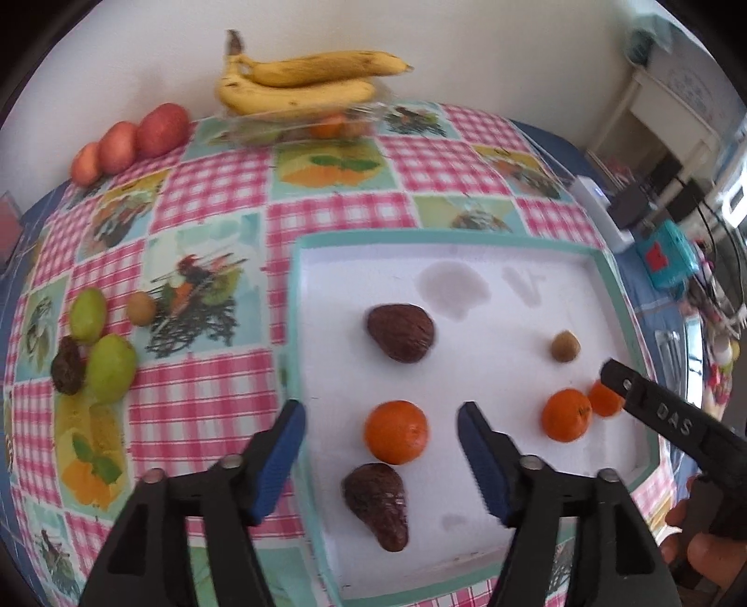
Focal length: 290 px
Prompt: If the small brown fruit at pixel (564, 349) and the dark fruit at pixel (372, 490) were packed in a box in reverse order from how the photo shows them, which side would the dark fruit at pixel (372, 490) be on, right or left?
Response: Right.

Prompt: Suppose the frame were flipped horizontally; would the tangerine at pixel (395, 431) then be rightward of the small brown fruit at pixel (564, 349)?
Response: Yes.

